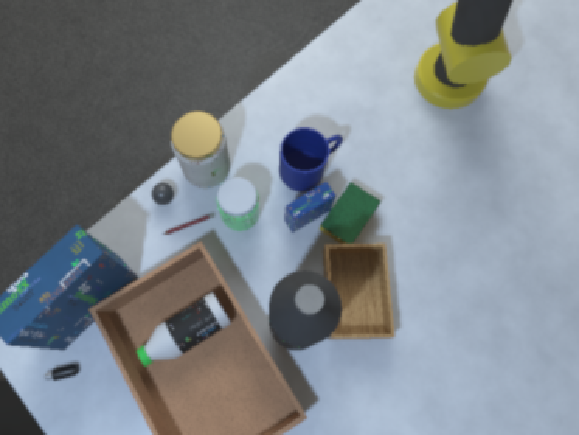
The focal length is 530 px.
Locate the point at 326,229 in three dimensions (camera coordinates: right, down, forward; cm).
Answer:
(6.0, 1.9, 88.6)

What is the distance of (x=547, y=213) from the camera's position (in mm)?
939

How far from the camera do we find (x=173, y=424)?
81.9cm

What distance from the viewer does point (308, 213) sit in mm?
840

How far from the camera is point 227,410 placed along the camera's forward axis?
828 mm

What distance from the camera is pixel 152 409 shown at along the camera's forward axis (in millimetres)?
797

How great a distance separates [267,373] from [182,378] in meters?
0.136

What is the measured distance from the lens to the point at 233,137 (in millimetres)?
955

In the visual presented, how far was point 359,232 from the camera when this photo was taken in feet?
2.908

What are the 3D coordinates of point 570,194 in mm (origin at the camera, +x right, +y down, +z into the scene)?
(470, -39, 949)

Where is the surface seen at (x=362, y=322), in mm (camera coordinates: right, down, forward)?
(115, 167, 874)

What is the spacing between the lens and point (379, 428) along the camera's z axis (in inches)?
32.91

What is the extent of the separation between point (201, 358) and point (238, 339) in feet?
0.218

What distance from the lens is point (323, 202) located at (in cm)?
83.7
